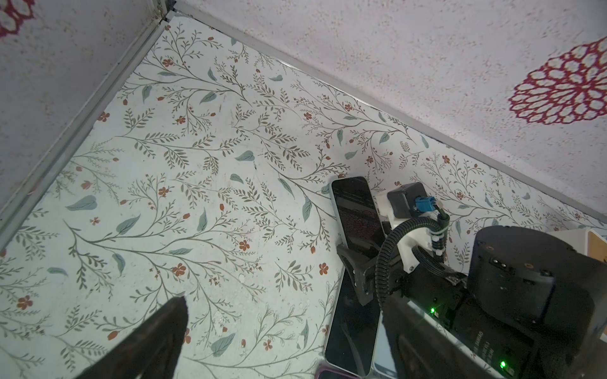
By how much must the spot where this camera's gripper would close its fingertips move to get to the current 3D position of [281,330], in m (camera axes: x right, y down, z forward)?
(-0.005, 0.136, 0.202)

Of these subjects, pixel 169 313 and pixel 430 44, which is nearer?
pixel 169 313

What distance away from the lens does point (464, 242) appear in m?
0.41

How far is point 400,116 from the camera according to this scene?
0.46m

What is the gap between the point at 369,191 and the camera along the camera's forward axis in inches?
14.72

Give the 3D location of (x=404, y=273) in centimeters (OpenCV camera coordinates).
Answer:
(14.6, 9.9, 26.0)

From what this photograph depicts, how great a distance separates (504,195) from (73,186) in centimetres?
78.9

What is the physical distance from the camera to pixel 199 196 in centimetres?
32.0

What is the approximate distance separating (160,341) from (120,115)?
36.1 cm

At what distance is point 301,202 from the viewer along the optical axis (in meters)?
0.35

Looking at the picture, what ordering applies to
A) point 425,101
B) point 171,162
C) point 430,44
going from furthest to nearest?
point 425,101
point 430,44
point 171,162

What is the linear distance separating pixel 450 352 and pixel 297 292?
275 mm

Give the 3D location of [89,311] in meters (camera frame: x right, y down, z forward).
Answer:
(-0.235, 0.140, 0.255)

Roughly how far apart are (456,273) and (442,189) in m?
0.26

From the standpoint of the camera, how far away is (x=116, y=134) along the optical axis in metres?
0.32

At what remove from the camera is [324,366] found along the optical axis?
0.30 metres

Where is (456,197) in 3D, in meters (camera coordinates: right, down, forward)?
(0.350, 0.018, 0.434)

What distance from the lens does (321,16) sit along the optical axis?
0.38 metres

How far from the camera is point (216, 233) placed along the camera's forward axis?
1.021 feet

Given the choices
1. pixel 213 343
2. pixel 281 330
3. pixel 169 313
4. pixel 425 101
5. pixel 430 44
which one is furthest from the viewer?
pixel 425 101

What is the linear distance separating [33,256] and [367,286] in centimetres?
41.1

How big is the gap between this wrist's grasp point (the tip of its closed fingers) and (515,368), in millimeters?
214

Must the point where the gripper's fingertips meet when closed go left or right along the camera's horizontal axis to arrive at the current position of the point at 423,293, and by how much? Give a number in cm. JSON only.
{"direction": "right", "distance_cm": 15.5}

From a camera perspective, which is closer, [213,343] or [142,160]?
[213,343]

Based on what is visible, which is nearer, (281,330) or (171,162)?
(281,330)

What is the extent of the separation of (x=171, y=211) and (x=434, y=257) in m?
0.34

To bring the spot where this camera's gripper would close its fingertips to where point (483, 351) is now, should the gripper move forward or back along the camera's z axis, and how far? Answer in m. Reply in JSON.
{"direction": "forward", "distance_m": 0.092}
